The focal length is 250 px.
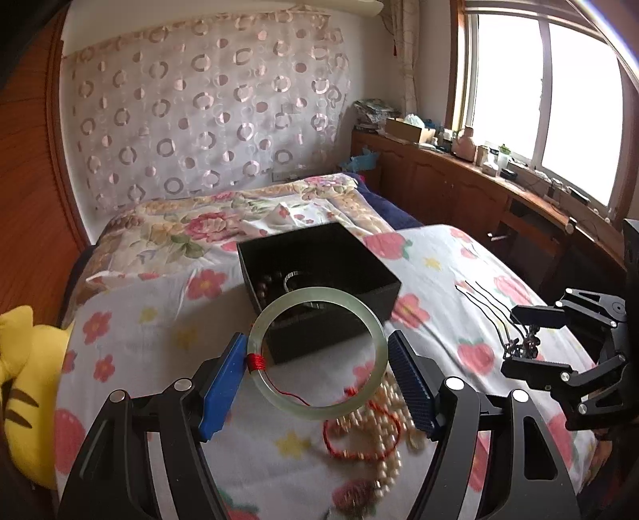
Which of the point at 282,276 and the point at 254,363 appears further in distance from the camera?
the point at 282,276

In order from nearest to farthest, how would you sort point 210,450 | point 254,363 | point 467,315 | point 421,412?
point 421,412 < point 254,363 < point 210,450 < point 467,315

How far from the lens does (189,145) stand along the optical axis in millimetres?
1488

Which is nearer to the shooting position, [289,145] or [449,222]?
[449,222]

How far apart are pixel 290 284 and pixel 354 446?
17.4cm

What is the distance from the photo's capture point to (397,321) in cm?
25.5

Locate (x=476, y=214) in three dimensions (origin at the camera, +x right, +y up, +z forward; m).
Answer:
(0.905, 0.332, 1.178)

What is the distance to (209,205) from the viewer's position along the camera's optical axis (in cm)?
110.5

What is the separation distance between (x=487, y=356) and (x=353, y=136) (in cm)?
221.7

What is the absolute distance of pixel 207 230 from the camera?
921 mm

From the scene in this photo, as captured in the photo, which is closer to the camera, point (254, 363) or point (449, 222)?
point (254, 363)

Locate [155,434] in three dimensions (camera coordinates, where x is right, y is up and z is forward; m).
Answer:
(-0.139, -0.138, 0.139)

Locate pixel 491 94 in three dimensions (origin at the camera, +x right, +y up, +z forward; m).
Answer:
(1.281, 1.321, 1.120)

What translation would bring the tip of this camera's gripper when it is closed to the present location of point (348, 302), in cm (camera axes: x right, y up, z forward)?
(1.6, 1.8, 0.6)

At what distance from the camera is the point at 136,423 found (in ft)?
0.17

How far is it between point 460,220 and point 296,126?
1.44 meters

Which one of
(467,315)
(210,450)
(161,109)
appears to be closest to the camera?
(210,450)

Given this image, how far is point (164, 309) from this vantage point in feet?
0.82

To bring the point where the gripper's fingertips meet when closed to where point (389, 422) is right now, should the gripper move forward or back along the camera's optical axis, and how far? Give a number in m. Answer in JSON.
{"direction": "forward", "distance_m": 0.030}

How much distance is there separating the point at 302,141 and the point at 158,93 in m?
1.26

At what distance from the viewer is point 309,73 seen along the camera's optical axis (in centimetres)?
149.2

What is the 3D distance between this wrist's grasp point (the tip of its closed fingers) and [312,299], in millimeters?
22

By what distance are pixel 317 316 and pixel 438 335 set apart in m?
0.14

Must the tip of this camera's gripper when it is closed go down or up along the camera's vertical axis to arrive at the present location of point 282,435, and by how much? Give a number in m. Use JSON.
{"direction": "down", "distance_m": 0.092}

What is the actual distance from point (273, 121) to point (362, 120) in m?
0.79

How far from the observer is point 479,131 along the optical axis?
1.37 metres

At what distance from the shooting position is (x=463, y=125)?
145.9 centimetres
